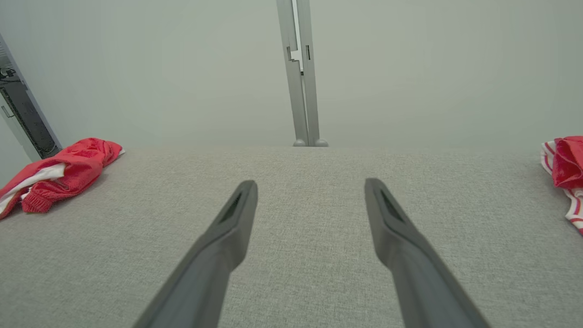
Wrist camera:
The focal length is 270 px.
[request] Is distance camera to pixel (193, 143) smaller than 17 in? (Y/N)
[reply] N
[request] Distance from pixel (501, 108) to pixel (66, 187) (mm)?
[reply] 897 mm
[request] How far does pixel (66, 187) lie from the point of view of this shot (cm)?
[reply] 39.8 cm
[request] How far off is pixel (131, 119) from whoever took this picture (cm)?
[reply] 93.7 cm
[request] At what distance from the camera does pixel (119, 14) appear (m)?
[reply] 0.763 m
